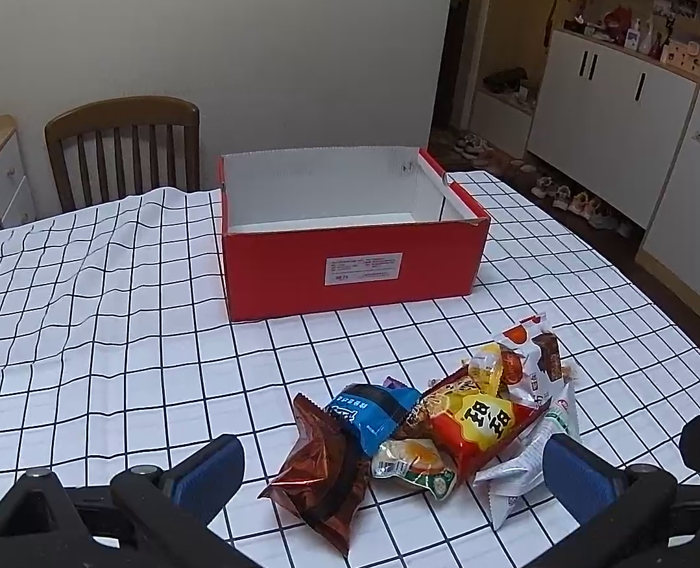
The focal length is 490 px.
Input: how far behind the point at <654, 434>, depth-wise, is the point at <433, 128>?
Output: 287.6 cm.
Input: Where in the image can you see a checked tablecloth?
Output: <76, 332>
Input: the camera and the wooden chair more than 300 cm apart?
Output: Nope.
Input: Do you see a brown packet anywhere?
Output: Yep.
